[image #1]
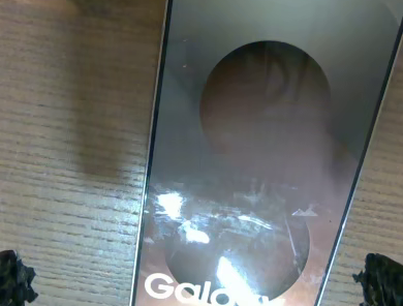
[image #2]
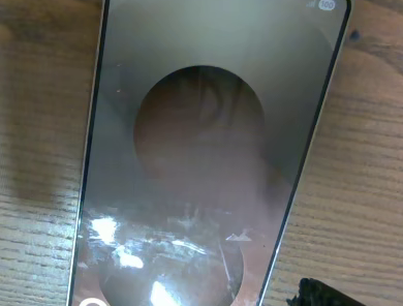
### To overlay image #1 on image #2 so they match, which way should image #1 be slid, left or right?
left

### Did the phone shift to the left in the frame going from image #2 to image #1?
no

